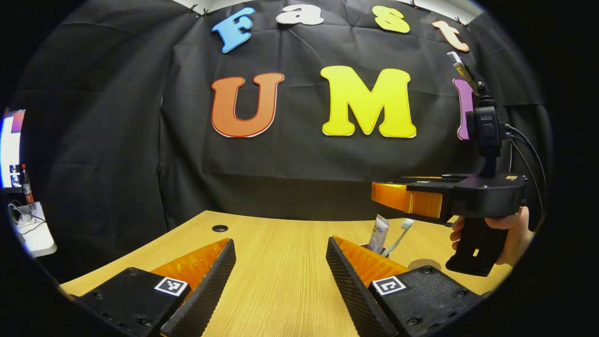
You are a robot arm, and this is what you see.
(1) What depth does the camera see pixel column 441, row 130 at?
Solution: 55.3 cm
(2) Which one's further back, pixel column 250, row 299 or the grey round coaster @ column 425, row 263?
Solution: the grey round coaster @ column 425, row 263
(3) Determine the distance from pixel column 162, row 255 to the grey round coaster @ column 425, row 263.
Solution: 57.0 cm
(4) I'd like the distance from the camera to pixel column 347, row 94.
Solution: 58.3 cm
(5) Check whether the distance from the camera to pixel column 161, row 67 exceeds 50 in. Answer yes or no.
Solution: no
